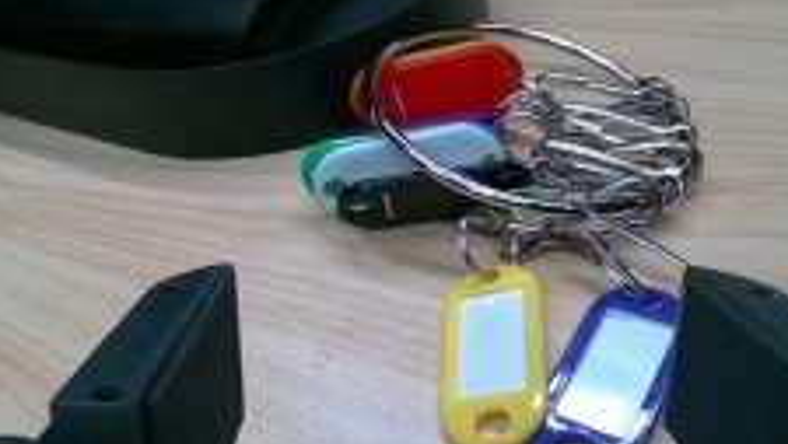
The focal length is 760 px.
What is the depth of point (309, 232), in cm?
19.9
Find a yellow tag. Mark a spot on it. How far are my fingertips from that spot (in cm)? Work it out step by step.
Where the fingertips would meet: at (454, 337), depth ≈ 11.2 cm
Yellow tag: at (492, 407), depth ≈ 14.7 cm
Ahead = object depth - fingertip depth = 14.7 - 11.2 = 3.5 cm
Right of the fingertips ≈ 1.0 cm
Down from the fingertips ≈ 1.5 cm
Straight-line distance = √(ahead² + right² + down²) = √(3.5² + 1.0² + 1.5²) = 3.9 cm
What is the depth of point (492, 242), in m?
0.185
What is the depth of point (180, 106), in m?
0.218
